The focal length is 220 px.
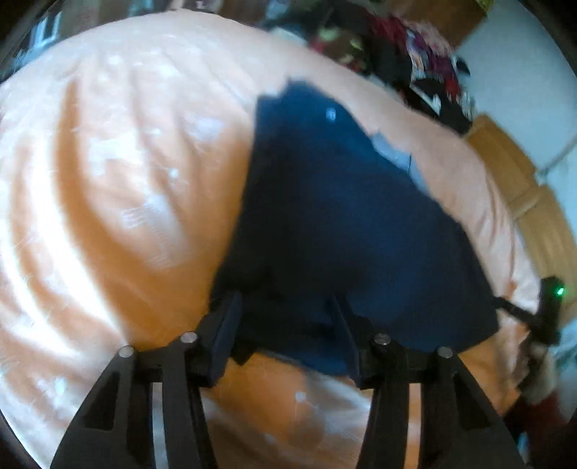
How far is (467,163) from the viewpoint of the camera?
0.768 m

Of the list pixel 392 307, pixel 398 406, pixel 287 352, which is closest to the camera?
pixel 398 406

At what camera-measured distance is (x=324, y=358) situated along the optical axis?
0.398 ft

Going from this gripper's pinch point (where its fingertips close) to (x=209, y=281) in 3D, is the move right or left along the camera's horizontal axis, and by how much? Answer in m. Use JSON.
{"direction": "left", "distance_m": 0.048}

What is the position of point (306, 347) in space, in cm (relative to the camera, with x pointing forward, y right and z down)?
(12.3, 1.3, 6.4)

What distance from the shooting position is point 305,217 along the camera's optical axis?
176mm

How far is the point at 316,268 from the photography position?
156 millimetres

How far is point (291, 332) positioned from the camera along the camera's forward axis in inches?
4.94

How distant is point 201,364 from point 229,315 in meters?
0.030

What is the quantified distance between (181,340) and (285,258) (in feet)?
0.307

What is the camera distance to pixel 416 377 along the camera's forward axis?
6.1 centimetres

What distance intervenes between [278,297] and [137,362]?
0.092 m

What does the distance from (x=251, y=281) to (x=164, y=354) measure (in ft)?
0.255

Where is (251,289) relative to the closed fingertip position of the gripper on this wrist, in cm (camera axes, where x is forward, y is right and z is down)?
(0.3, -2.1, -0.5)

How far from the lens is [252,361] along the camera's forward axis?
11.4 centimetres

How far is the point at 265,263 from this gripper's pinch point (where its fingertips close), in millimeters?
28

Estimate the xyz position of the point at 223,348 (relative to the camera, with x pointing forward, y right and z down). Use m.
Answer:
(0.077, -0.024, 0.042)

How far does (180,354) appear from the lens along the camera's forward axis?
0.064 metres

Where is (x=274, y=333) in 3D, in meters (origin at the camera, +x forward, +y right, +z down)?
(0.123, -0.006, 0.054)

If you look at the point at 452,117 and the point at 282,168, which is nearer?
the point at 282,168

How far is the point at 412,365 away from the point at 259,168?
0.185 meters

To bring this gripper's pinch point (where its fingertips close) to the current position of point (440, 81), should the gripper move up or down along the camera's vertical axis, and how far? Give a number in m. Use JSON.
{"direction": "up", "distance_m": 1.156}

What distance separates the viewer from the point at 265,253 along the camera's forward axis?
15.0 centimetres

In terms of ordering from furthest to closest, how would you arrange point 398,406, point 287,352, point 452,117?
point 452,117 > point 287,352 > point 398,406

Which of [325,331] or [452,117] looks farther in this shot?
[452,117]

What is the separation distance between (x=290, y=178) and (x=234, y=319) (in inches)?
5.40

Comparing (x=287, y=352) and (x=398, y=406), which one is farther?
(x=287, y=352)
